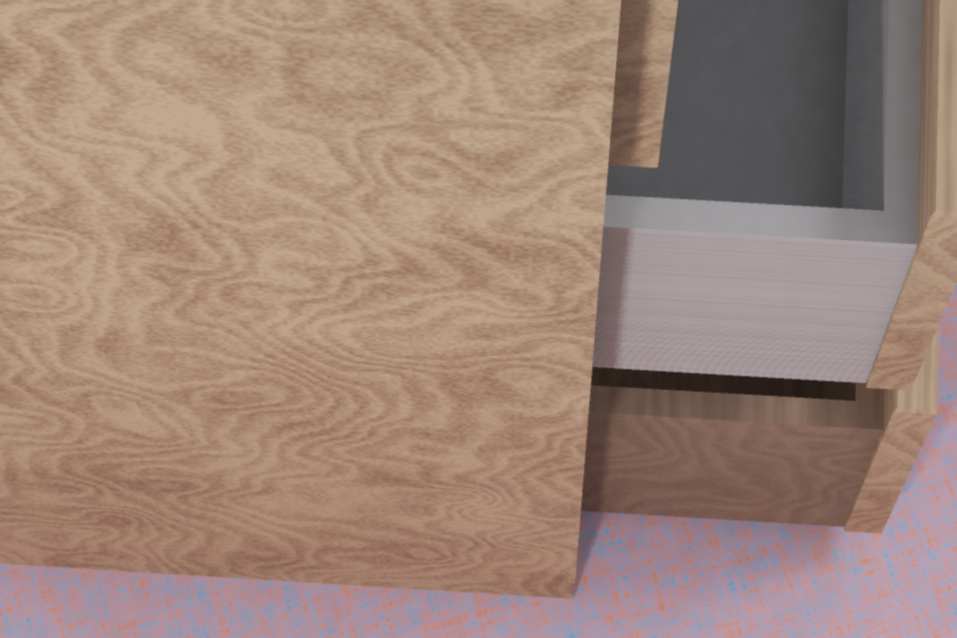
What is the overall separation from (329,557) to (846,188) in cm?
21.9

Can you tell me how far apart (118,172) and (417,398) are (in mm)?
160

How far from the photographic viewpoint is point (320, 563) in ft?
3.10

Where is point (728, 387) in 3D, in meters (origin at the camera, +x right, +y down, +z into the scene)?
(0.081, 0.022, 0.969)

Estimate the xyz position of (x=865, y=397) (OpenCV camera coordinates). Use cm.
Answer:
(11.0, 2.2, 85.6)

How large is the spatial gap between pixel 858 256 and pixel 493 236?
0.11m

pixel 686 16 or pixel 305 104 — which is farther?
pixel 686 16

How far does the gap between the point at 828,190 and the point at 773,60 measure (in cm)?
4.2

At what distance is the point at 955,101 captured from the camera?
692 mm

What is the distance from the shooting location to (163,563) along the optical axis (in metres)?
0.96

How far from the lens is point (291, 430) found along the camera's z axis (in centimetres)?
80.2

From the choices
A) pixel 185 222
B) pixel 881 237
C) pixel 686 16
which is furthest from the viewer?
pixel 686 16

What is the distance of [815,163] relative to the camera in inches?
32.65

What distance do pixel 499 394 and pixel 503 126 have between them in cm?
18.0

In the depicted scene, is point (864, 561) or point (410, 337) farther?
point (864, 561)

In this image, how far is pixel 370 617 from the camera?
96.6 centimetres

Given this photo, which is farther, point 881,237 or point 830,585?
point 830,585

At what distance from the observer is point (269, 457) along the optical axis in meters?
0.83

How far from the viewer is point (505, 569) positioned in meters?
0.94

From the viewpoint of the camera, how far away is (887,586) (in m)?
0.97

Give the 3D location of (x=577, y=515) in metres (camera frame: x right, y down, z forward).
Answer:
(0.029, 0.057, 0.867)

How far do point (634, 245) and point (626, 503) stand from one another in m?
0.24

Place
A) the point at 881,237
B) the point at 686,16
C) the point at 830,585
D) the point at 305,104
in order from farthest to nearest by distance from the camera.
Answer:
1. the point at 830,585
2. the point at 686,16
3. the point at 881,237
4. the point at 305,104
